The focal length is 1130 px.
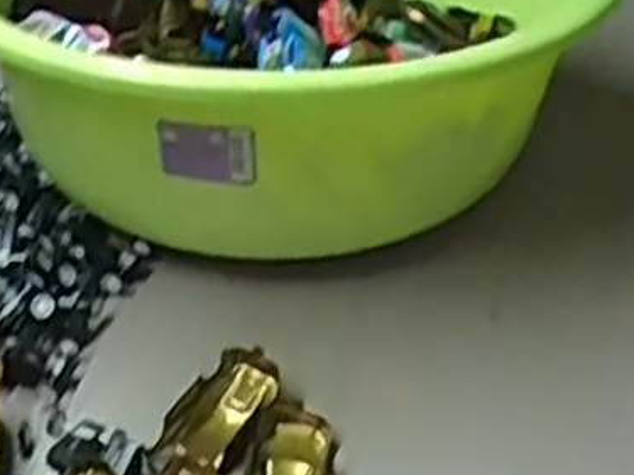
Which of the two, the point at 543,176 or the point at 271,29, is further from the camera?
the point at 543,176

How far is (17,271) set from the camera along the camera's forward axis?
0.488 meters

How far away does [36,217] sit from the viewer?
54.4 centimetres

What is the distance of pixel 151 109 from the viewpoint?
0.443 meters

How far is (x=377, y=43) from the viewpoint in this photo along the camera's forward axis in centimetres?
50.7

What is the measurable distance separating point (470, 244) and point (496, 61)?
15.5 cm

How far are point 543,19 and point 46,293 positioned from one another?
0.297 metres

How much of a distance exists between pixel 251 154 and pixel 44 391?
127 mm

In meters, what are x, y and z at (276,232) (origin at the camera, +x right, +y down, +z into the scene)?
(-0.017, -0.002, 0.485)

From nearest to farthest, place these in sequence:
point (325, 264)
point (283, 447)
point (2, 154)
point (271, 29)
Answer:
1. point (283, 447)
2. point (271, 29)
3. point (325, 264)
4. point (2, 154)

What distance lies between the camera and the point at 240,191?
465 millimetres

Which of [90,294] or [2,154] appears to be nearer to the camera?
[90,294]

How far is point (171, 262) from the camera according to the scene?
537 millimetres

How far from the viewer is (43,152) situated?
1.656 ft

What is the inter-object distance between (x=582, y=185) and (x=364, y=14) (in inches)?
5.59

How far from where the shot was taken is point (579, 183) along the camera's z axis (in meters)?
0.579

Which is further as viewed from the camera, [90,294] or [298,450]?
[90,294]

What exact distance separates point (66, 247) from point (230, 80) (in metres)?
0.162

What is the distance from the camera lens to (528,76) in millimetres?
512

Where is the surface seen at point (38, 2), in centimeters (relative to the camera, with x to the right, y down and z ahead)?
(-13.1, -11.0, 51.8)

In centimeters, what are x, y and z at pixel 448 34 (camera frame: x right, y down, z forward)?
(7.0, -10.7, 59.7)

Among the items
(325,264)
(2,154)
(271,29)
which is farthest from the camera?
(2,154)

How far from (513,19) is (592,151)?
8.0 centimetres
